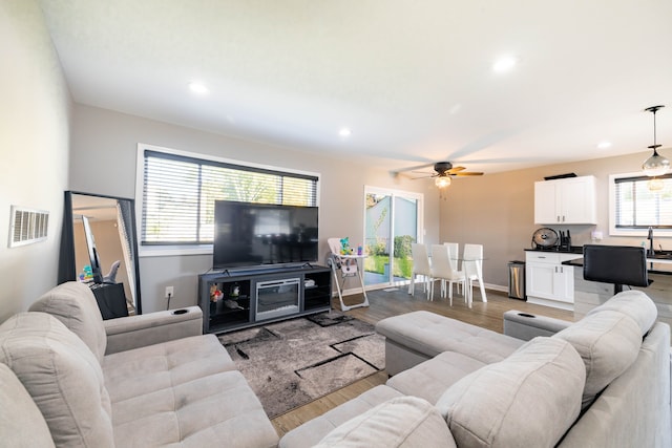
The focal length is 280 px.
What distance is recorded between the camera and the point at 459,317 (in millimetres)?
3975

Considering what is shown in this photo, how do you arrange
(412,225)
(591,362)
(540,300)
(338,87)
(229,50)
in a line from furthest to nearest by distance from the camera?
(412,225) → (540,300) → (338,87) → (229,50) → (591,362)

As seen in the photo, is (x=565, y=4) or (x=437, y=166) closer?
(x=565, y=4)

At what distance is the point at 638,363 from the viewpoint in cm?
104

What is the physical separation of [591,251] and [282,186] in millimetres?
3710

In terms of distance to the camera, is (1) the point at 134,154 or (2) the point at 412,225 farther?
(2) the point at 412,225

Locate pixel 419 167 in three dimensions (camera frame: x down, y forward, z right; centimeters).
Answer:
(-109, 542, 160)

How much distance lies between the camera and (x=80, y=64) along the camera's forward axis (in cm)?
218

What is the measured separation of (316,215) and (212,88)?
218 cm

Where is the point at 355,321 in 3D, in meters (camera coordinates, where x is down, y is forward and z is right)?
(1.28, 3.70, 0.25)

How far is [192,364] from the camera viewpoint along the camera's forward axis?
1.60 metres

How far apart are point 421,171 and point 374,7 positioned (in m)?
4.47

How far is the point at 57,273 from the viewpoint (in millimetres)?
2453

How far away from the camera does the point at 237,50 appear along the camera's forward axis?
6.55 feet

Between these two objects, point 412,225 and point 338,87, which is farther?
point 412,225

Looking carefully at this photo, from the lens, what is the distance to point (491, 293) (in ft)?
18.0

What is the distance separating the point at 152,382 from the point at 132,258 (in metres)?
2.06

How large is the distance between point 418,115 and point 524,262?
12.4ft

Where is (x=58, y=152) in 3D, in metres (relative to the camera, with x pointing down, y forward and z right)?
(-0.56, 2.23, -2.19)

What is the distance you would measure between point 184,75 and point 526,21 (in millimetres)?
2437

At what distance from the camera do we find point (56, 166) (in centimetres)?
219

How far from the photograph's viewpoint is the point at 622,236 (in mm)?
4434

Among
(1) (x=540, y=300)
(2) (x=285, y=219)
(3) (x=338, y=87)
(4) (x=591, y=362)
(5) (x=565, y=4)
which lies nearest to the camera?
(4) (x=591, y=362)
